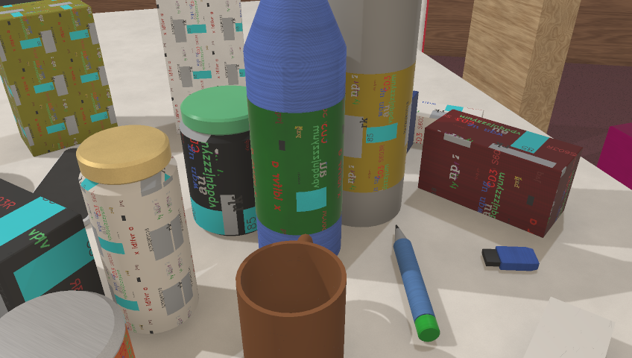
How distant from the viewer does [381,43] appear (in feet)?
1.348

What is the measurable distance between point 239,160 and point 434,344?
215mm

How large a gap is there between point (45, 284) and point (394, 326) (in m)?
0.251

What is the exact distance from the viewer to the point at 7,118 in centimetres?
71.4

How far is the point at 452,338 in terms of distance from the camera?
0.389m

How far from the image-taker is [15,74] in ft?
1.885

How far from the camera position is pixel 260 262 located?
0.350 metres

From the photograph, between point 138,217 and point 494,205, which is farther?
point 494,205

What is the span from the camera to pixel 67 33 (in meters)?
0.589

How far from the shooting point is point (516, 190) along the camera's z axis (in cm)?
48.8

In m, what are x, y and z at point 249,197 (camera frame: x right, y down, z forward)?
(-0.060, 0.016, 0.470)

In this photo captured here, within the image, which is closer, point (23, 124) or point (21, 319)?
point (21, 319)

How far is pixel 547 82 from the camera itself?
1516 millimetres

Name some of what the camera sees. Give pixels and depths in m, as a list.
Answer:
- marker (415,289): 0.411 m
- box (498,170): 0.491 m
- mug (291,291): 0.376 m
- jar (139,225): 0.336 m

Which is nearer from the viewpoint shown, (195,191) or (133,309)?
(133,309)

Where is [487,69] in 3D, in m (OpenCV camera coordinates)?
(0.542, -0.346, 1.656)

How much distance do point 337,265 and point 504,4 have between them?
4.653 ft

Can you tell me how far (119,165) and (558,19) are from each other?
1411mm
